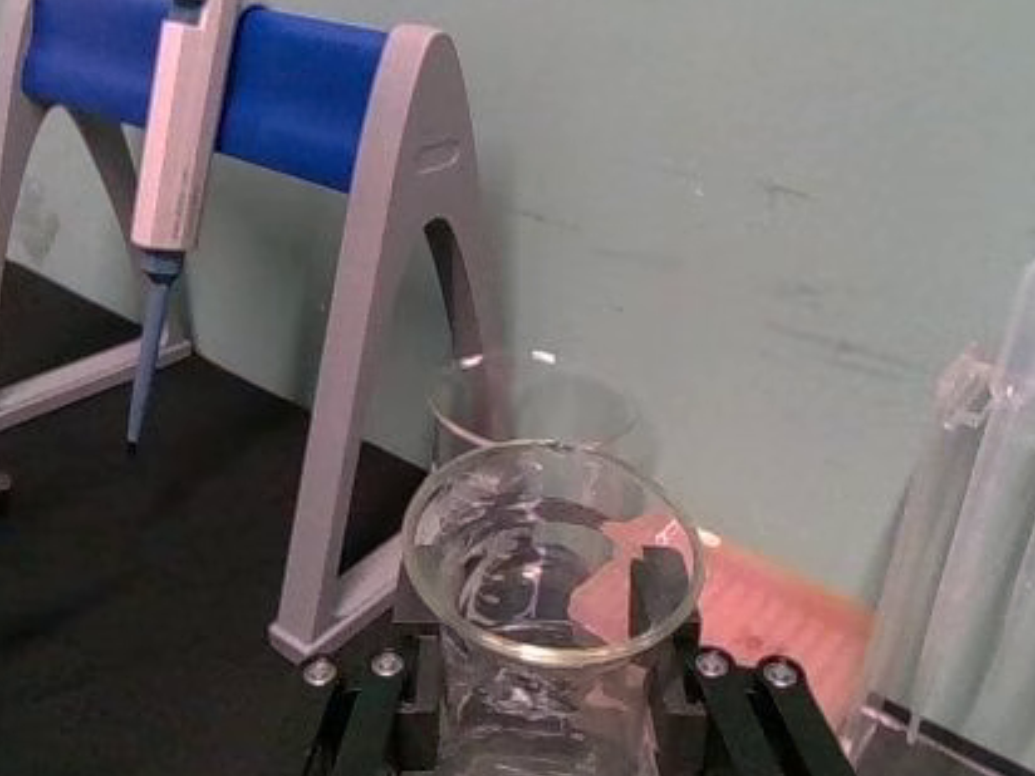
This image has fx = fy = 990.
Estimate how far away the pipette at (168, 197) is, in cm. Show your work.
Actual span ≈ 2.7 cm
Opposite edges: (139, 191), (200, 204)
Apparent span = sqrt((200 - 139)^2 + (204 - 191)^2) = 62 px
Distance = focal length * actual span / apparent span = 990 * 2.7 / 62 = 43.1 cm
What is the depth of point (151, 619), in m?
0.453
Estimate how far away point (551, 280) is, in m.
0.497
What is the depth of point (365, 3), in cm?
52.0
